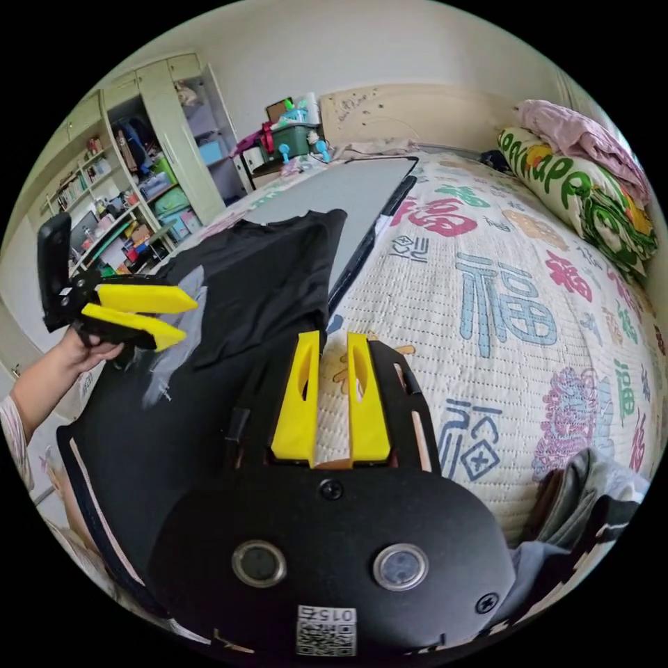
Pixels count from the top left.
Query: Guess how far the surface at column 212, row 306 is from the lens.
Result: roughly 0.348 m
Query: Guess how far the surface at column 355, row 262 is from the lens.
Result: roughly 0.330 m
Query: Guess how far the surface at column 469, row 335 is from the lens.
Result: roughly 0.231 m
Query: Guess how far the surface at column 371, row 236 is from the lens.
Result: roughly 0.371 m
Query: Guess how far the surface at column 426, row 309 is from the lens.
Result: roughly 0.262 m
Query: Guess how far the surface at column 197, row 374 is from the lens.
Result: roughly 0.270 m
